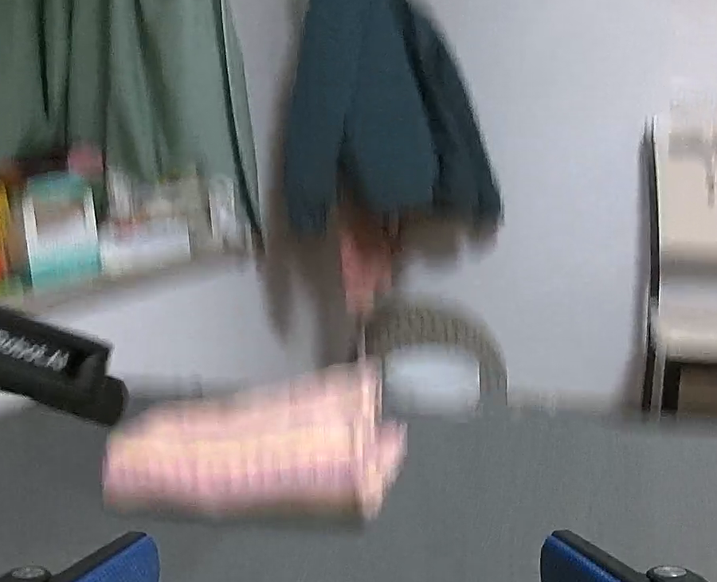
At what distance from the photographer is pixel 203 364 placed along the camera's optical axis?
1319 millimetres

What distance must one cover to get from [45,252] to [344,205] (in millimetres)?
733

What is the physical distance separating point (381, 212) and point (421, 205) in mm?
104

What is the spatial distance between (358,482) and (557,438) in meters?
0.230

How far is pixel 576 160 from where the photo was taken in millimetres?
1581

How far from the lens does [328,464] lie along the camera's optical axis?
471 millimetres

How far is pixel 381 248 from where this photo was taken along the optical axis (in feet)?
5.062

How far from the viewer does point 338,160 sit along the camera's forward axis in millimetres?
1379

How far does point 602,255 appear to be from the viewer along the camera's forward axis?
1.599 m

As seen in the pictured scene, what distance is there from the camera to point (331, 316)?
1788 mm

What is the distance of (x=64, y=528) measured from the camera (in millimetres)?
460

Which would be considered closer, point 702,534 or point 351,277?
point 702,534

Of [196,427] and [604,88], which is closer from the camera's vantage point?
[196,427]

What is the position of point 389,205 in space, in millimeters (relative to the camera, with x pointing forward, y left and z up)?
(1398, -72, 203)

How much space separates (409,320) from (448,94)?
2.178 ft

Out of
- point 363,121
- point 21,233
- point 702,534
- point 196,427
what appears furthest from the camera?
point 363,121

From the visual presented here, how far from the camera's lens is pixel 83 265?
1087 mm

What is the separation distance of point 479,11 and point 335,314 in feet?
3.329

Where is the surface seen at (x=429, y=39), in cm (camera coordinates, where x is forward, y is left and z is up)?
(146.2, -18.4, 66.5)

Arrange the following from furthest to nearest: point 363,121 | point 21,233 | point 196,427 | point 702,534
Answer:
point 363,121
point 21,233
point 196,427
point 702,534

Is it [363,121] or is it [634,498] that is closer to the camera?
[634,498]

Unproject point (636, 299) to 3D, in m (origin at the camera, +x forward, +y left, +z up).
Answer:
(1.583, -0.793, -0.001)

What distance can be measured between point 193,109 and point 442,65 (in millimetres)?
639
